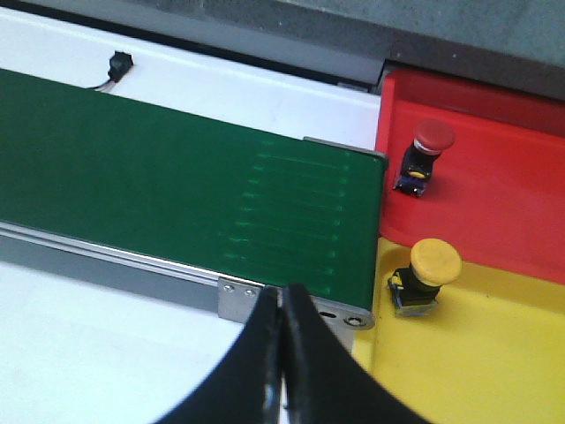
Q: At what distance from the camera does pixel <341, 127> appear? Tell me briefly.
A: Looking through the camera, pixel <341, 127> is about 50.8 centimetres away.
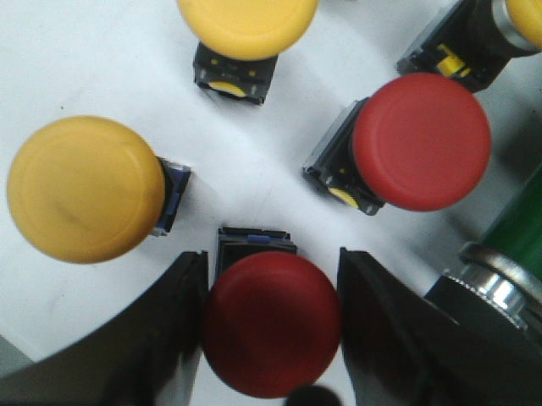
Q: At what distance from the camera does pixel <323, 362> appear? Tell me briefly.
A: Looking through the camera, pixel <323, 362> is about 10.8 centimetres away.
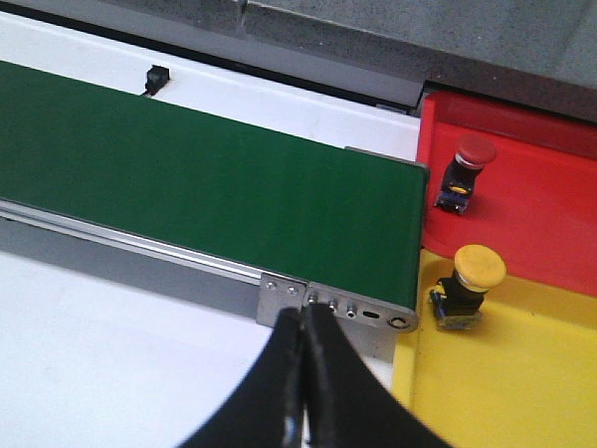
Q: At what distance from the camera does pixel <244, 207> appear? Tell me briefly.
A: Looking through the camera, pixel <244, 207> is about 38.1 centimetres away.
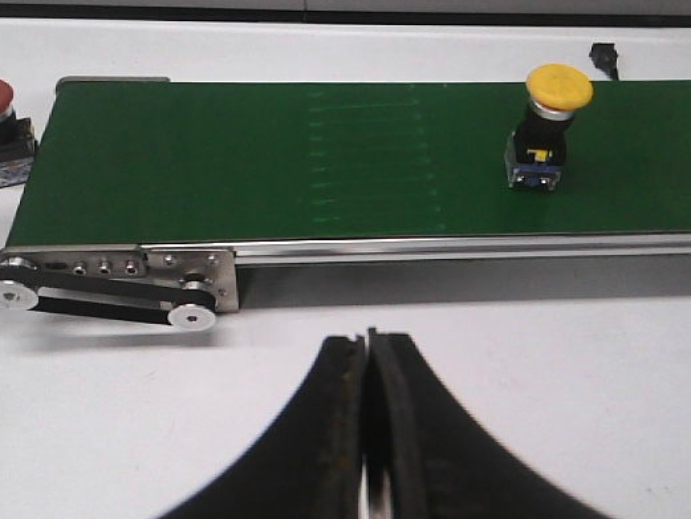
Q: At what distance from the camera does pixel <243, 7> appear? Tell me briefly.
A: Looking through the camera, pixel <243, 7> is about 63.5 centimetres away.
